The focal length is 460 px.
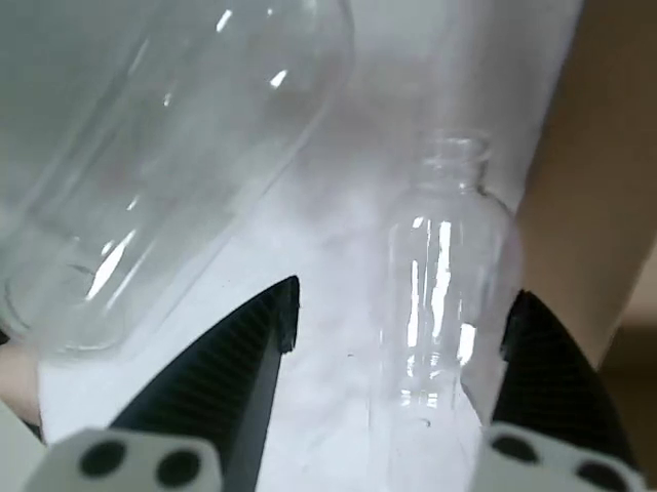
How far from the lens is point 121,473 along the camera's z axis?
0.070 metres

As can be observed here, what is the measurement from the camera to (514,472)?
0.073 meters

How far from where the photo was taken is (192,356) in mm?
102

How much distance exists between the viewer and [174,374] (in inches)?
3.79

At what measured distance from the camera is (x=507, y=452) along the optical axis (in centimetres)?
7.6

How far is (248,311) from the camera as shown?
0.398 feet
